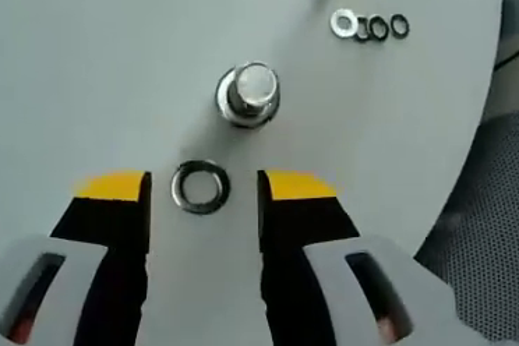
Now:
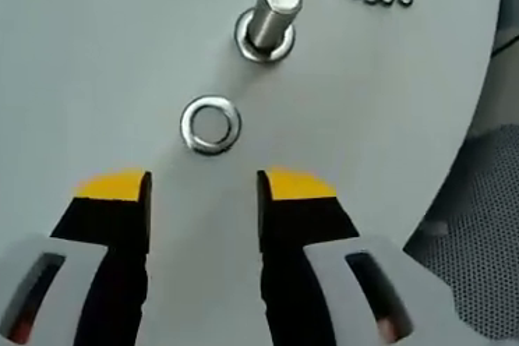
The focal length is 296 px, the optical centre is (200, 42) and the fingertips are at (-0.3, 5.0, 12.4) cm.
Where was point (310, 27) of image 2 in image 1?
[299, 68]
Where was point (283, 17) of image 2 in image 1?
[261, 105]
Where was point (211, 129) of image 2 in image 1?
[201, 190]
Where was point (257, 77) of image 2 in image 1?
[242, 137]
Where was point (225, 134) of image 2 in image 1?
[215, 194]
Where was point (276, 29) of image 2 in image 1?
[256, 108]
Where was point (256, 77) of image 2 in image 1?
[241, 137]
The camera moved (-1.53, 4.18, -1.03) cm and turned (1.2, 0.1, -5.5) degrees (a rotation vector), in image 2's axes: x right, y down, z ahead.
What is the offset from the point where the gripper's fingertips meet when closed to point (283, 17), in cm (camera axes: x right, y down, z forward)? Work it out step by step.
Same point in image 1: (261, 105)
Lens distortion: small
Without the rotation = (261, 105) rotated by (-1.2, -0.1, 5.5) degrees = (254, 117)
Shift in y = 117 − 17 = 100 px
Pixels from centre = 117 − 42 = 75 px
Depth = (focal length × move down − pixels from centre × move ahead) / shift = (296 × 4.18 − 75 × (-1.03)) / 100 = (1237.28 − (-77.25)) / 100 = 1314.53 / 100 = 13.1 cm
Right of the camera = (x − centre x) × depth / focal length = (283 − 200) × 13.1 / 296 = 3.7 cm
Down from the camera = (y − centre y) × depth / focal length = (17 − 42) × 13.1 / 296 = -1.1 cm
Offset = (right, down, depth) − fingertips = (3.7, -1.1, 13.1) − (-0.3, 5.0, 12.4) = (4.0, -6.1, 0.7) cm
Between the fingers? no
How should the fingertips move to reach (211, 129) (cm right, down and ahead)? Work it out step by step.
Same point in image 1: (201, 190)
Lens distortion: too large to triangulate
Depth ≈ 17.4 cm
Right of the camera = (x − centre x) × depth / focal length = (211 − 200) × 17.4 / 296 = 0.6 cm
Down from the camera = (y − centre y) × depth / focal length = (129 − 42) × 17.4 / 296 = 5.1 cm
Offset = (right, down, depth) − fingertips = (0.6, 5.1, 17.4) − (-0.3, 5.0, 12.4) = (0.9, 0.1, 5.0) cm
Between the fingers? no
